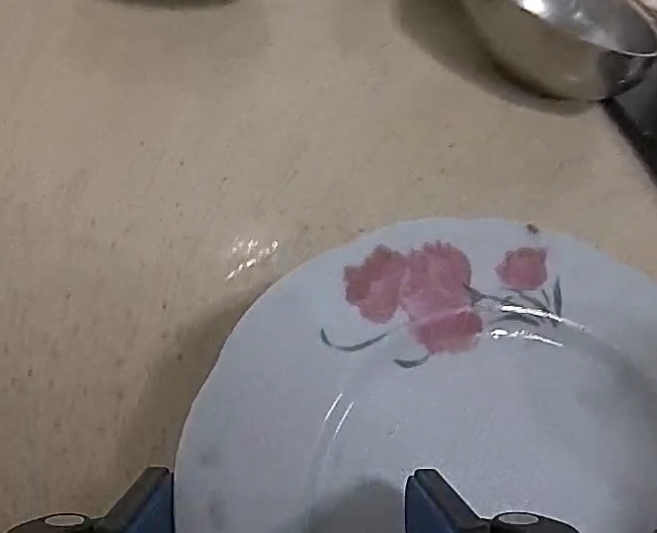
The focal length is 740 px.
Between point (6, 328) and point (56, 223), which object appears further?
point (56, 223)

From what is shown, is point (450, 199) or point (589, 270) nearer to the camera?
point (589, 270)

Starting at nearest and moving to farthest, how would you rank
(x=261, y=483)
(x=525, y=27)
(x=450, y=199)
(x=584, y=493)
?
(x=261, y=483) < (x=584, y=493) < (x=450, y=199) < (x=525, y=27)

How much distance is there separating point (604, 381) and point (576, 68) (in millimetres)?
195

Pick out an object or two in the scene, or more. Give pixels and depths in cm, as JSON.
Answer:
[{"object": "pale blue plate", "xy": [462, 380], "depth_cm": 18.2}, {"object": "beige counter", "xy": [67, 198], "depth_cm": 23.7}]

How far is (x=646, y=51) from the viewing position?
35.8 cm

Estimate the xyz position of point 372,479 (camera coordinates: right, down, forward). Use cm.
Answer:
(1.0, 4.8, 16.0)

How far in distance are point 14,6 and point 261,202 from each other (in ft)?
0.560

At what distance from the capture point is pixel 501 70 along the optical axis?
1.259 feet

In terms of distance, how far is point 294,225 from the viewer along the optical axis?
0.840 ft

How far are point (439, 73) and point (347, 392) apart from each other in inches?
9.27

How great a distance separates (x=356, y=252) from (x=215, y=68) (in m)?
0.160

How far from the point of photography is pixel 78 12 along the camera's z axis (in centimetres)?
32.1

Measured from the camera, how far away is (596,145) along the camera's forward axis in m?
0.359

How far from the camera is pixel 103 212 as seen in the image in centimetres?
23.7

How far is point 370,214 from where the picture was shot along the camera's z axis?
271mm

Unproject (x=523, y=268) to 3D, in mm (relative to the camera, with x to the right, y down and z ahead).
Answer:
(54, 0, 201)

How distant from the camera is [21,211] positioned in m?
0.228
